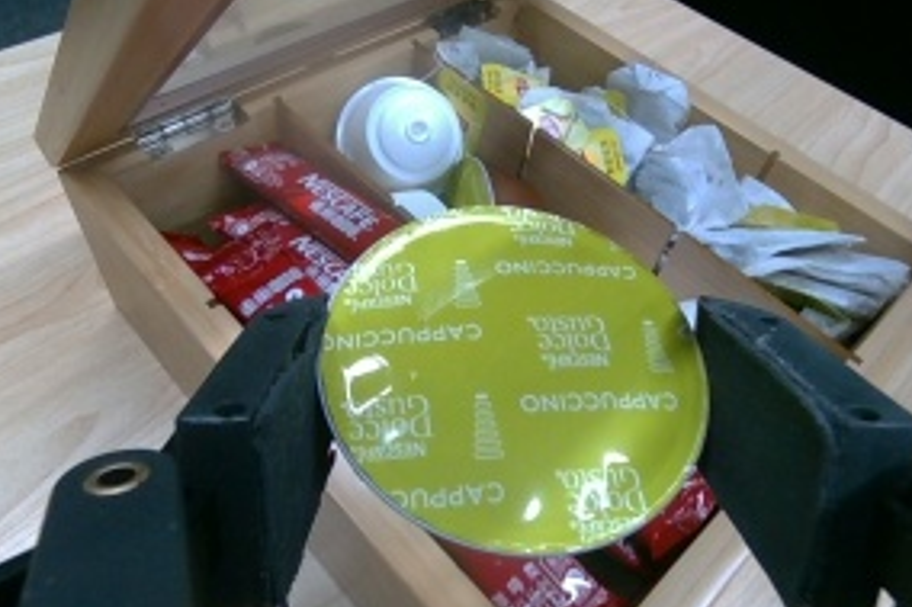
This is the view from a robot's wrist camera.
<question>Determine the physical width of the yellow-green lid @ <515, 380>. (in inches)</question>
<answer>Probably around 1.8 inches.</answer>
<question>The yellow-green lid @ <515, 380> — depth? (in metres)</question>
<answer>The camera is 0.081 metres from the yellow-green lid @ <515, 380>.</answer>
